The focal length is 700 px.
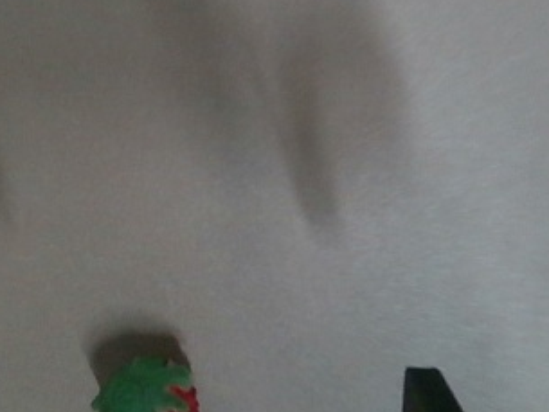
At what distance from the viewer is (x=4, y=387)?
220 millimetres

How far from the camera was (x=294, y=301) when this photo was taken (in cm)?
20.9

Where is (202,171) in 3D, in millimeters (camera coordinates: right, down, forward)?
(-20, -10, 194)

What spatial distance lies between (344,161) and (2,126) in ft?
0.311

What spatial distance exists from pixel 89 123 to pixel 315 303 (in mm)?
84

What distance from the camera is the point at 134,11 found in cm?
17.7

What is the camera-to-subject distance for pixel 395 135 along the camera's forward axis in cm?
19.0

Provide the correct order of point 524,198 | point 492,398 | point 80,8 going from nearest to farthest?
1. point 80,8
2. point 524,198
3. point 492,398

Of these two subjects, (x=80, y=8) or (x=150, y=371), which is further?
(x=150, y=371)

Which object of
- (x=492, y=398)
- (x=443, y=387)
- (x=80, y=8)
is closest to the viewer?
(x=443, y=387)

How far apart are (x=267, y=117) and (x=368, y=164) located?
0.101 ft

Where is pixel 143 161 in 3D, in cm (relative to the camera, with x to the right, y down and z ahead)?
(-3.7, -1.3, 19.3)

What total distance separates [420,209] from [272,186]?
0.138 ft

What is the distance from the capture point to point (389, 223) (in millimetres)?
200

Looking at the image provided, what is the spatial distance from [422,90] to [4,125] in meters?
0.114

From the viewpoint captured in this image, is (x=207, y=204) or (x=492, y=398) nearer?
(x=207, y=204)

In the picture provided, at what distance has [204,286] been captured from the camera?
20.7 centimetres

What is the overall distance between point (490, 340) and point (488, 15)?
0.097 meters

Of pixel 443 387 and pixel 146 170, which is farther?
pixel 146 170

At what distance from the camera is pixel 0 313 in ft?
0.690

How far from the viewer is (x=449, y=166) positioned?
194 millimetres

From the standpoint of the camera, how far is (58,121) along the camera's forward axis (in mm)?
188

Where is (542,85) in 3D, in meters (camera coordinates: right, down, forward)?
(0.071, -0.032, 0.185)
